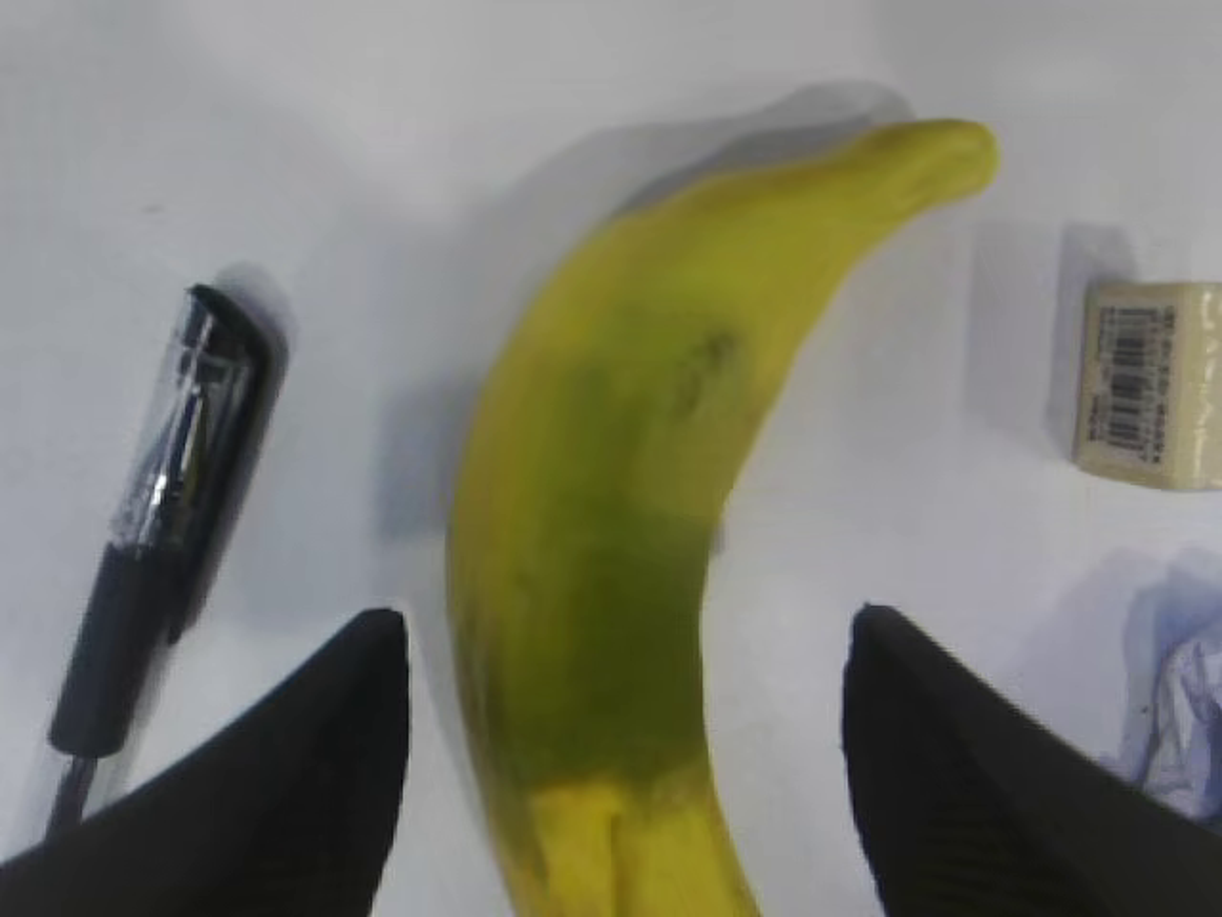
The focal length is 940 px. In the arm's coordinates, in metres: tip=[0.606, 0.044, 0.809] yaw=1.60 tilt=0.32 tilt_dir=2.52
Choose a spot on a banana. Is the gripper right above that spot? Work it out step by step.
Banana: at (659, 514)
Going straight down, the gripper lands at: (629, 674)
Offset right in the picture ≈ 0.003 m
Offset up in the picture ≈ 0.022 m
Picture right, in the arm's axes = (cos(yaw), sin(yaw)) = (cos(1.60), sin(1.60)) = (-0.029, 1.000)
Picture up, in the arm's axes = (-sin(yaw), cos(yaw)) = (-1.000, -0.029)
Move = offset right × picture right + offset up × picture up = 0.003 × (-0.029, 1.000) + 0.022 × (-1.000, -0.029) = (-0.022, 0.002) m
Target = tip + move = (0.606, 0.044) + (-0.022, 0.002) = (0.584, 0.046) m
Distance to move = √((-0.022)² + 0.002²) = 0.022 m
Lined up (within 0.02 m)? 0.022 ≥ 0.02, so no
